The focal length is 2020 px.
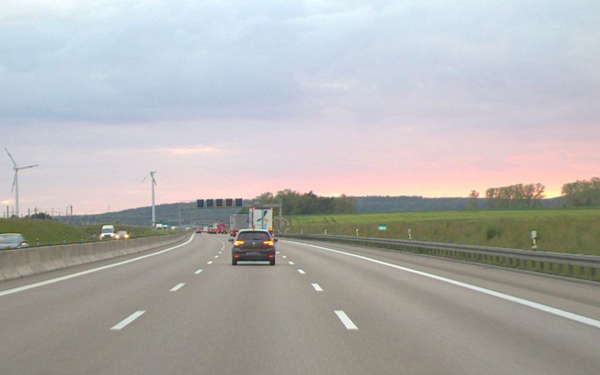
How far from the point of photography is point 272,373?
21122 millimetres

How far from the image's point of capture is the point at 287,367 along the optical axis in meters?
22.1

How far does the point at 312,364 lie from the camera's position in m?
22.8

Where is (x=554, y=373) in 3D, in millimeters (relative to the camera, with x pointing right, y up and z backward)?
(2672, -1942, -21227)

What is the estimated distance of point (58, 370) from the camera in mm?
21700

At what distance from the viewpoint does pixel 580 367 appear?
73.1 feet

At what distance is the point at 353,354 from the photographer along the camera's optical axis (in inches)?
973

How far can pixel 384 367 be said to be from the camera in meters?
22.2

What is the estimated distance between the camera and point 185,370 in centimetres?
2173

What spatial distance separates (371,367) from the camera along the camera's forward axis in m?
22.2
